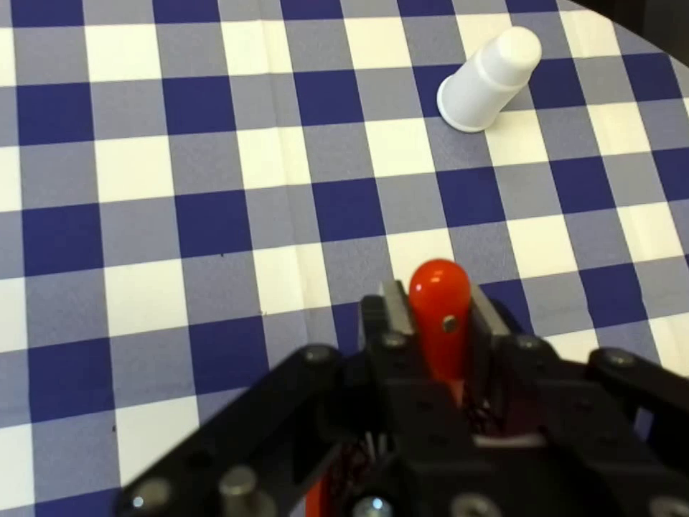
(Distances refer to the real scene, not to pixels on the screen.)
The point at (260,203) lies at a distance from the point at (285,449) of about 247 mm.
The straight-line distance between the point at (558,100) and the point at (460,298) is 306 mm.
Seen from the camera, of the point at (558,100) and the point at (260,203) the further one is the point at (558,100).
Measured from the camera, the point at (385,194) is 353 mm away.
